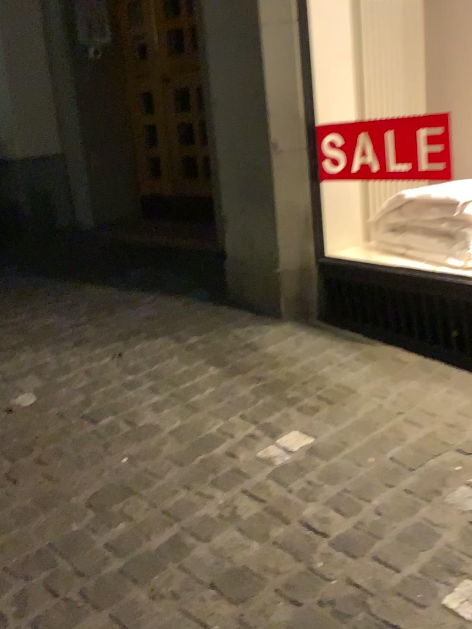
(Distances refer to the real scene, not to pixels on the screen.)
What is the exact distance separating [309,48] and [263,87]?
0.26 metres

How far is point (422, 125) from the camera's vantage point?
113 inches

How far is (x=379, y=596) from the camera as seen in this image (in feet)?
5.71

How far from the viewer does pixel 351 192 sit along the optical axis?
11.0ft

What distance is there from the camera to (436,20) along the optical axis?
144 inches

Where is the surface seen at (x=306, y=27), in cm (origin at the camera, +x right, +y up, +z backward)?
(30, 123, -312)

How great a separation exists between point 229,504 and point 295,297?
1.44 meters

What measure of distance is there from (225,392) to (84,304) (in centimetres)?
137

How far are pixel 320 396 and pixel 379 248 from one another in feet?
2.84

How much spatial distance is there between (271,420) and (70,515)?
746mm

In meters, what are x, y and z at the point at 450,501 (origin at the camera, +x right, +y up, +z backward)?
(0.58, -0.50, -2.05)

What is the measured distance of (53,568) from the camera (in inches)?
75.8

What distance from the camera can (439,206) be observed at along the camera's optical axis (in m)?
2.94

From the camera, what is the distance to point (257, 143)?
328 centimetres

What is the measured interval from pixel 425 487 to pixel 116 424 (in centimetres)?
108

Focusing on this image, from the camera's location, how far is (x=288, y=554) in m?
1.90

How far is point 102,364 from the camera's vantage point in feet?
10.3

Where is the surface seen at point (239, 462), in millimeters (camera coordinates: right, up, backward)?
(12, -452, -2333)
